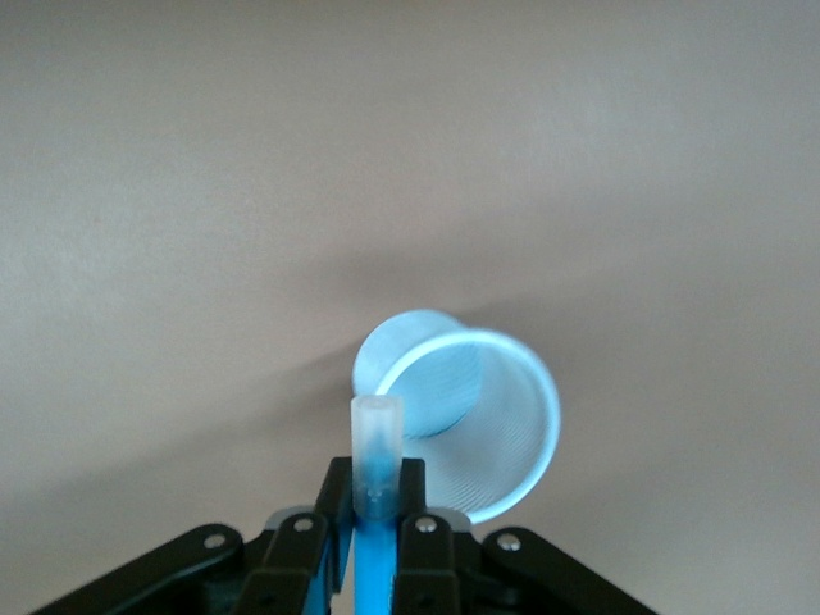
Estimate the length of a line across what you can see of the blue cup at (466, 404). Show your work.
True size ≈ 12.1 cm
Endpoints: (407, 313), (525, 493)
Size in pixels = √((525 − 407)² + (493 − 313)²) = 215 px
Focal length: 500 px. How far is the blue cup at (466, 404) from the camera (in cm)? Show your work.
Distance from the camera = focal length × true size / size in pixels = 500 × 12.1 / 215 = 28.1 cm
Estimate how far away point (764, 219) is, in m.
0.353
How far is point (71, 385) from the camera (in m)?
0.271
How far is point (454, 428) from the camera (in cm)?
31.5
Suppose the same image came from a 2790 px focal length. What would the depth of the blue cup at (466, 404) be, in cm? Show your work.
Distance from the camera = focal length × true size / size in pixels = 2790 × 12.1 / 215 = 157.0 cm
